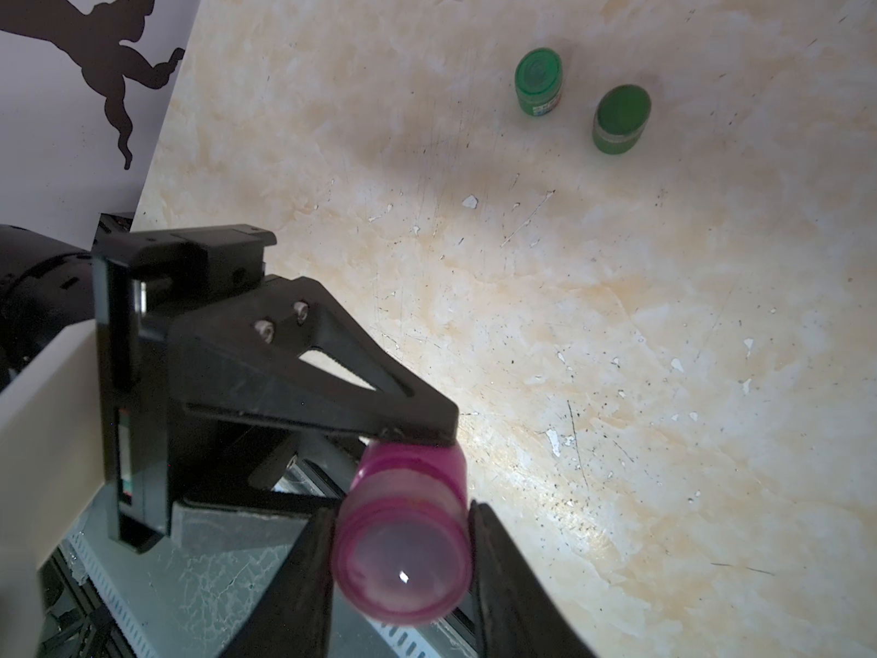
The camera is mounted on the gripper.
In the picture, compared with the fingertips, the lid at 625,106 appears higher.
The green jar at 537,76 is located 30.0 centimetres from the end effector's fingertips.
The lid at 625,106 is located 28.3 centimetres from the end effector's fingertips.
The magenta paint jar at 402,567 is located 1.1 centimetres from the end effector's fingertips.
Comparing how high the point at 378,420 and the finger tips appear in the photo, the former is higher.
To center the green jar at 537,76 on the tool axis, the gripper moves 10.1 centimetres right and 11.4 centimetres up.
